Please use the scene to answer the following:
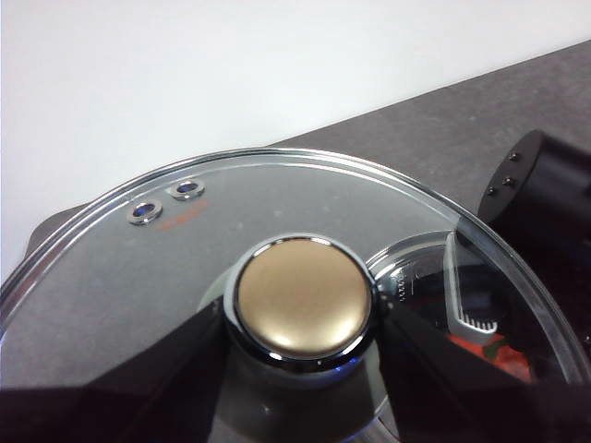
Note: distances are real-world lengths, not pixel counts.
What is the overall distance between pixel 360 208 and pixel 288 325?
9.3cm

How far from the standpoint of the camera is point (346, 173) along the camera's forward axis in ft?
0.655

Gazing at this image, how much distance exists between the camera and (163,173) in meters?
0.193

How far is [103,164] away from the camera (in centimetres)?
76.1

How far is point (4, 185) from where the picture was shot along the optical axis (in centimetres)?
72.7

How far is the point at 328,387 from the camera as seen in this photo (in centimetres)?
11.1

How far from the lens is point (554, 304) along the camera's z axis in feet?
0.506

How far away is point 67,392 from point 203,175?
14.6 centimetres

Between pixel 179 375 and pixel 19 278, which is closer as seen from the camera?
pixel 179 375

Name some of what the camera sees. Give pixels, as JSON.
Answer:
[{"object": "glass lid", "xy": [186, 268]}]

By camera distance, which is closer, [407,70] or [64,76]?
[64,76]

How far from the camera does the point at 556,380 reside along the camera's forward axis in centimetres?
14.0

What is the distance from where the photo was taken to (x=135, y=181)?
18.9 centimetres

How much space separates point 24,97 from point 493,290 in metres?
0.737

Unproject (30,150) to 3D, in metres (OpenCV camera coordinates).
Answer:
(-0.454, -0.119, 0.705)

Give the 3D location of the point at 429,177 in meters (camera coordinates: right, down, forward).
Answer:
(0.209, -0.073, 0.690)

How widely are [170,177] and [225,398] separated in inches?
4.40

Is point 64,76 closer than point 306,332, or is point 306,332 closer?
point 306,332
